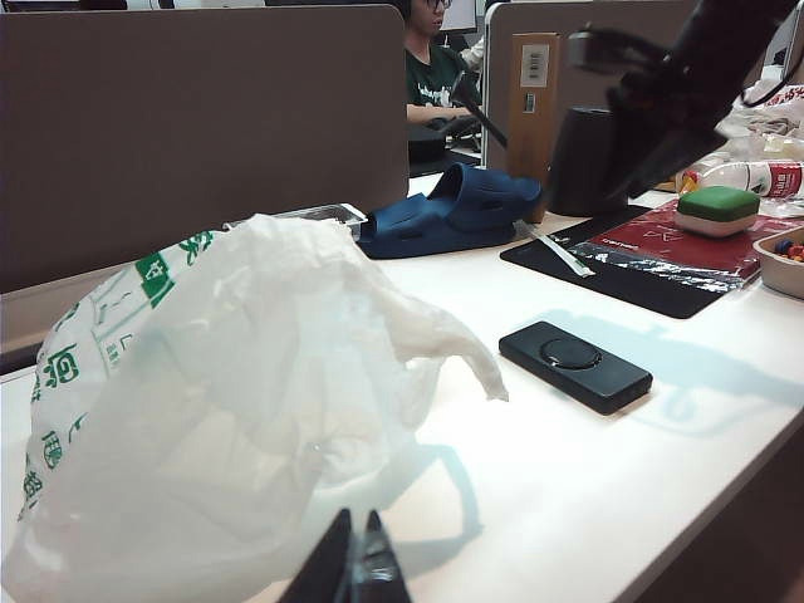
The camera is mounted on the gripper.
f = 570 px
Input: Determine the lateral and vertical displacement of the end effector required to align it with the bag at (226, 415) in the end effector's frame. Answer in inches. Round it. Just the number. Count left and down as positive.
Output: 4, 5
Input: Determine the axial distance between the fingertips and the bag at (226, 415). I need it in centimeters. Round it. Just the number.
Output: 18
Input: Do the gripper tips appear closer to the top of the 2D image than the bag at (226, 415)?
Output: no
